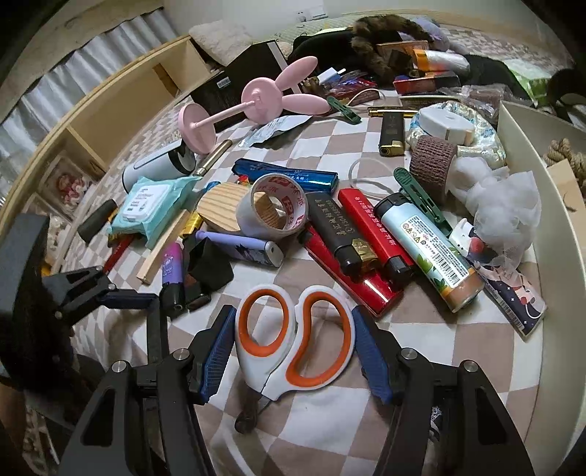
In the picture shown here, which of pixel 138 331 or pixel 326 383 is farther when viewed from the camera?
pixel 138 331

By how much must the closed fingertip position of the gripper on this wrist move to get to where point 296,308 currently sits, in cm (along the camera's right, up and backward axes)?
(0.0, 0.9, 2.0)

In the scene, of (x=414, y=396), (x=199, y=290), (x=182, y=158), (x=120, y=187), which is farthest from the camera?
(x=120, y=187)

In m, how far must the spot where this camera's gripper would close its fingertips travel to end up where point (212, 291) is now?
0.074

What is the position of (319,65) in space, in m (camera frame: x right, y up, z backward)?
(0.039, 0.303, -0.273)

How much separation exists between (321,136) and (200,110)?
0.234 metres

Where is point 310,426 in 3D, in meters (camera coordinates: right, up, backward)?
(0.008, -0.089, -0.090)

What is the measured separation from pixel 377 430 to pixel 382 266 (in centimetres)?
8.8

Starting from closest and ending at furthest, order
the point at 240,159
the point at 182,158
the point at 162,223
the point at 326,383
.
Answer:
the point at 326,383
the point at 162,223
the point at 240,159
the point at 182,158

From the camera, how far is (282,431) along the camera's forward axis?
92 millimetres

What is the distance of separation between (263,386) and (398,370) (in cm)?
6.8

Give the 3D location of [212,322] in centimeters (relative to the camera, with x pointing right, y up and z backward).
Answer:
(-5.9, -5.0, -14.9)

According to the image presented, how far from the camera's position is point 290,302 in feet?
0.362

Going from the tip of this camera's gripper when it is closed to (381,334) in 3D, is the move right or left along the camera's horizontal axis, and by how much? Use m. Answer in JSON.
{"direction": "right", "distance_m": 0.036}

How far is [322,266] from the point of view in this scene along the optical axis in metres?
0.144

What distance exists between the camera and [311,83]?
0.232 metres

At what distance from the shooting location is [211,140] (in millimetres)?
336

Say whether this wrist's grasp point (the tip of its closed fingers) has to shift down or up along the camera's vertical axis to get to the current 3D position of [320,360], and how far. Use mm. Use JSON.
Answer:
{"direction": "down", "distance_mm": 22}

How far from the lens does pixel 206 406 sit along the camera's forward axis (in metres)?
0.113

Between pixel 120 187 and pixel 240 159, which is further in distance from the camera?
pixel 120 187

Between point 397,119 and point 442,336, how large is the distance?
208mm

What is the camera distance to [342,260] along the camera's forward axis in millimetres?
121

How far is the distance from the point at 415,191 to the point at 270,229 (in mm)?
94

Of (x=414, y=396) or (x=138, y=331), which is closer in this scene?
(x=414, y=396)

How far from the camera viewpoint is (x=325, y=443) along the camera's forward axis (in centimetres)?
8.2

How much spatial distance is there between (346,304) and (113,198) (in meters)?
0.571

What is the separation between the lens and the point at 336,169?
18.8cm
